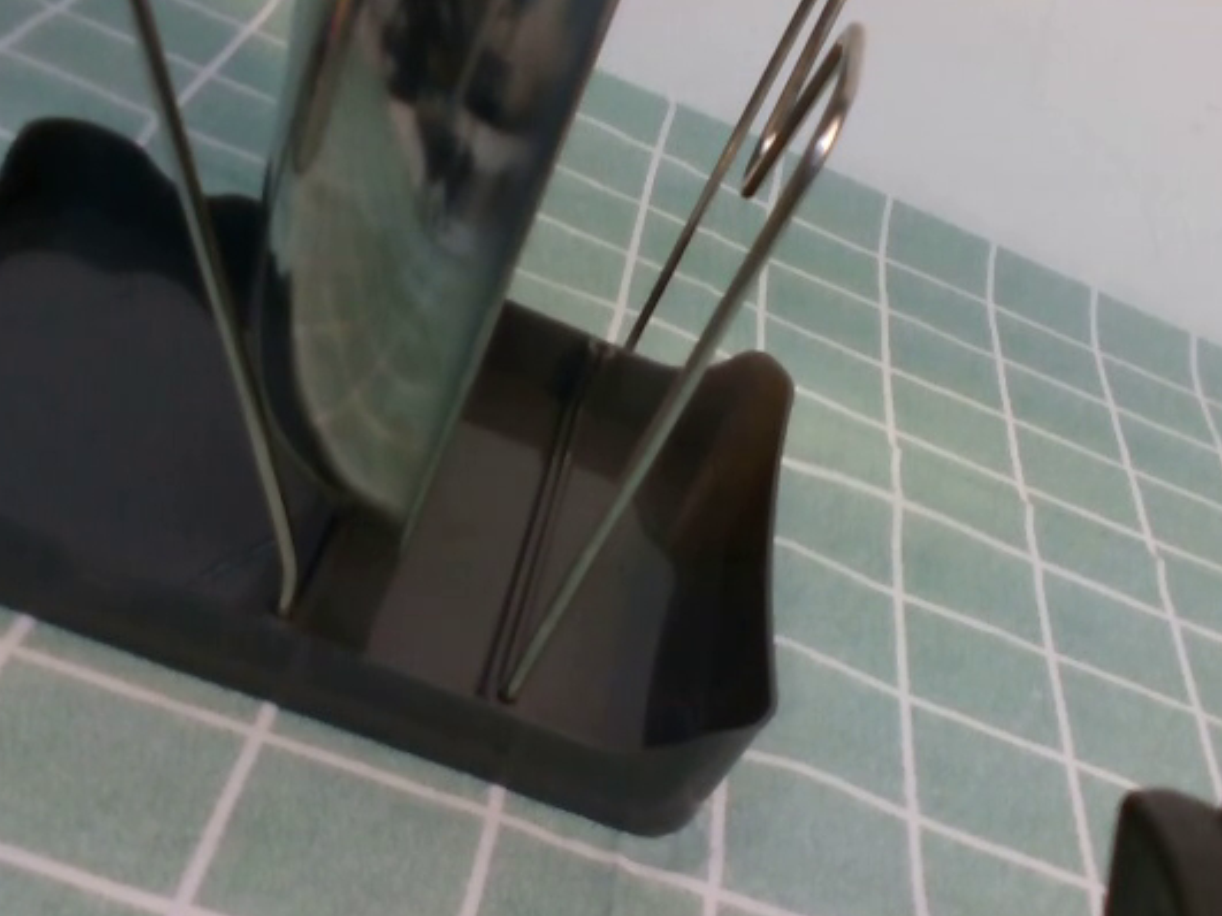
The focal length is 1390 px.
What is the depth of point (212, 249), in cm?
24.4
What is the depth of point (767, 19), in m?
0.542
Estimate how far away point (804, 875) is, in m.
0.311
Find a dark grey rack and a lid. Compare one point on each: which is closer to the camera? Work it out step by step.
Dark grey rack: at (67, 397), depth ≈ 32.2 cm
Lid: at (422, 210), depth ≈ 19.1 cm
Compare the depths: 19.1 < 32.2
Closer: lid
